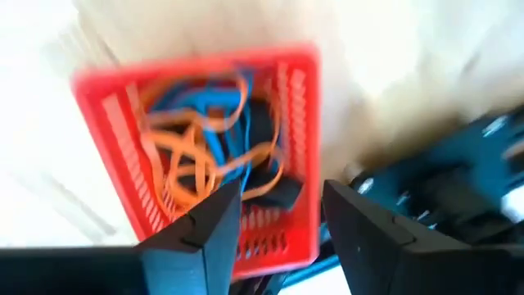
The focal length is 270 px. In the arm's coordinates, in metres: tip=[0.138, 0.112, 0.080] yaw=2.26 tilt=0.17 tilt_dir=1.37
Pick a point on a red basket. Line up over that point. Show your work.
Red basket: at (299, 147)
Where the gripper would land: (264, 120)
Offset right in the picture: about 0.020 m
Offset up in the picture: about -0.011 m
Picture right, in the arm's axes = (cos(yaw), sin(yaw)) = (cos(2.26), sin(2.26)) = (-0.636, 0.772)
Picture up, in the arm's axes = (-sin(yaw), cos(yaw)) = (-0.772, -0.636)
Move = offset right * picture right + offset up * picture up = 0.020 * (-0.636, 0.772) + (-0.011) * (-0.772, -0.636) = (-0.004, 0.022) m
Goal = tip + move = (0.138, 0.112) + (-0.004, 0.022) = (0.134, 0.134) m
Length of the move = sqrt((-0.004)^2 + 0.022^2) = 0.022 m
Lined up to begin with (within 0.02 m)? 0.022 >= 0.02, so no
